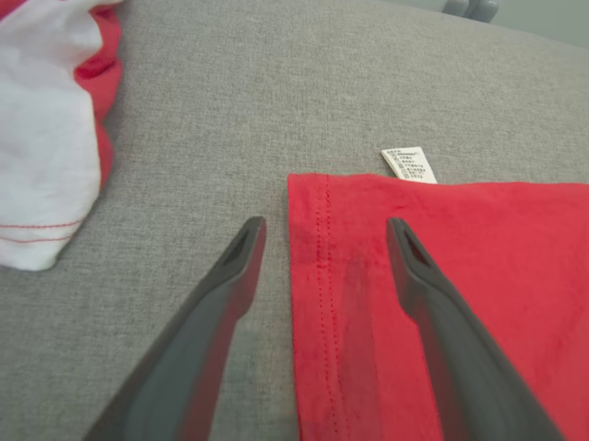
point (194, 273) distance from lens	13cm.
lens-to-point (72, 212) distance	12cm.
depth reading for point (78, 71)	14cm.
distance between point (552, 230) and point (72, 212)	23cm.
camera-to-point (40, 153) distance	11cm.
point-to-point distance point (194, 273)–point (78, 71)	11cm.
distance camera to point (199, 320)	7cm.
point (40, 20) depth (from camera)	12cm.
